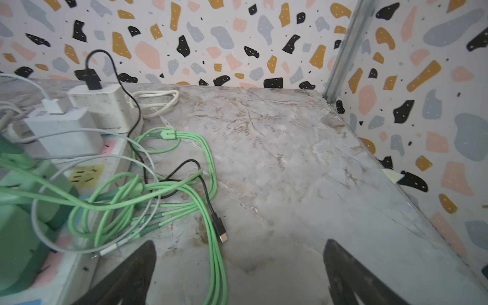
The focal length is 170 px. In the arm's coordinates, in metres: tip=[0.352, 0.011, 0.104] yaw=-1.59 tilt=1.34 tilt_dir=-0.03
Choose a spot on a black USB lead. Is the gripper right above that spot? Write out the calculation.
Black USB lead: pixel (218, 230)
Going straight down, the gripper lands at: (234, 295)
Gap right in the picture: about -0.018 m
Gap up in the picture: about 0.049 m
Picture right, in the arm's axes = (cos(yaw), sin(yaw)) = (cos(-1.59), sin(-1.59)) = (-0.019, -1.000)
Picture up, in the arm's axes = (-sin(yaw), cos(yaw)) = (1.000, -0.019)
Move = gap right * picture right + gap up * picture up = -0.018 * (-0.019, -1.000) + 0.049 * (1.000, -0.019) = (0.049, 0.017) m
Goal = tip + move = (0.352, 0.011) + (0.049, 0.017) = (0.401, 0.028) m
Distance to move = sqrt(0.049^2 + 0.017^2) = 0.052 m
Lined up (within 0.02 m)? 0.052 >= 0.02, so no
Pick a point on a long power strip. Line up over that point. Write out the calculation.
Long power strip: pixel (87, 173)
Going straight down, the gripper lands at: (234, 295)
Gap right in the picture: about -0.171 m
Gap up in the picture: about 0.090 m
Picture right, in the arm's axes = (cos(yaw), sin(yaw)) = (cos(-1.59), sin(-1.59)) = (-0.019, -1.000)
Picture up, in the arm's axes = (-sin(yaw), cos(yaw)) = (1.000, -0.019)
Move = gap right * picture right + gap up * picture up = -0.171 * (-0.019, -1.000) + 0.090 * (1.000, -0.019) = (0.093, 0.169) m
Goal = tip + move = (0.352, 0.011) + (0.093, 0.169) = (0.445, 0.180) m
Distance to move = sqrt(0.093^2 + 0.169^2) = 0.193 m
Lined up to begin with (within 0.02 m)? 0.193 >= 0.02, so no
